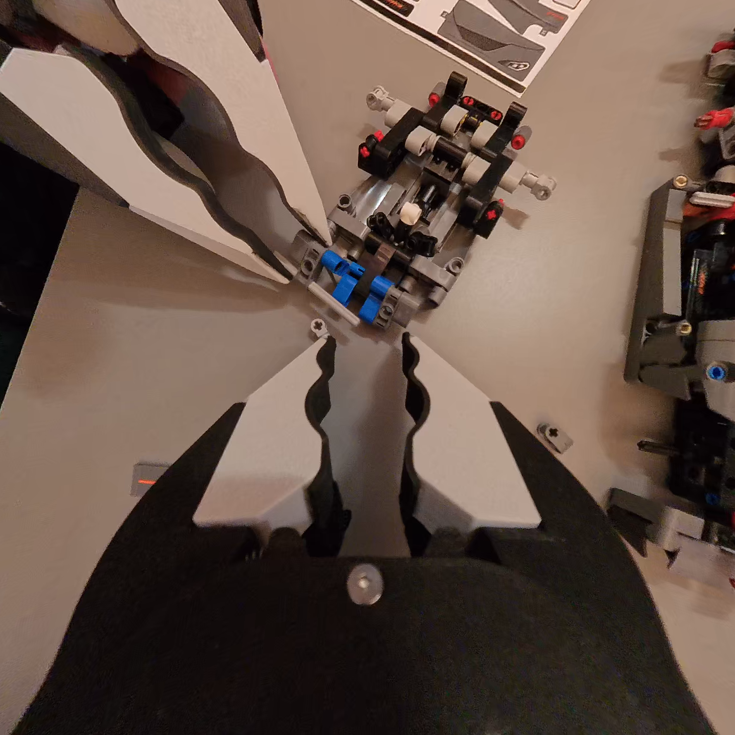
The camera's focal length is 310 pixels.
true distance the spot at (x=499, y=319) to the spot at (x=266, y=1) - 9.1 in
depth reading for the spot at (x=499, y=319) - 6.4 in
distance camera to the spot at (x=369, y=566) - 2.0 in
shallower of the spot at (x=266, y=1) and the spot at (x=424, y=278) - The spot at (x=424, y=278)
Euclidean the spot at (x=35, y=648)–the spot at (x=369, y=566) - 9.2 in
